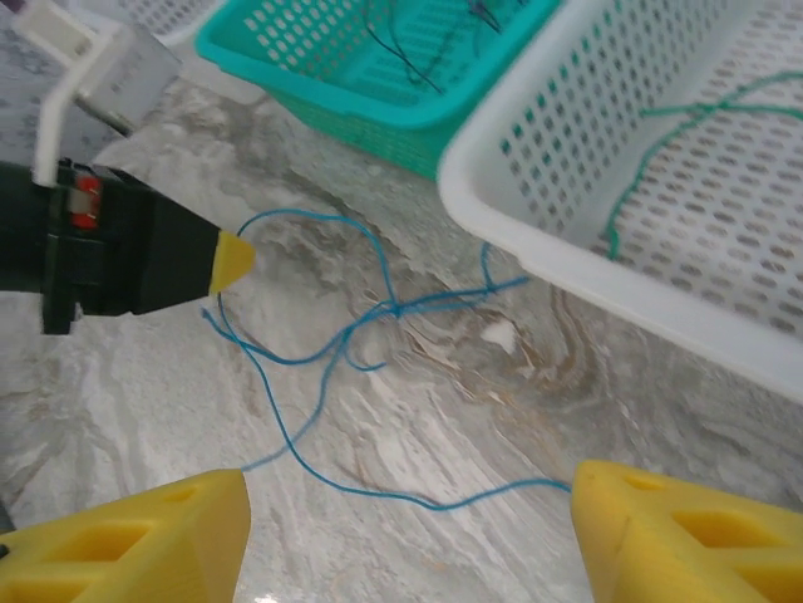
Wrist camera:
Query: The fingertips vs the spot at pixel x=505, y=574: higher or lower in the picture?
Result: Higher
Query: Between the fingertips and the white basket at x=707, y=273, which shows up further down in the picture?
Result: The fingertips
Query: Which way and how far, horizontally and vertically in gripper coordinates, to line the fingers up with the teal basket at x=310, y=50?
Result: Left by 8.1 cm, then up by 8.9 cm
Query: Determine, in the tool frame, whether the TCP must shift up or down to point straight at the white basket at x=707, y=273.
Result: Down
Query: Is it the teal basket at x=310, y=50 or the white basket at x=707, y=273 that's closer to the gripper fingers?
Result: The white basket
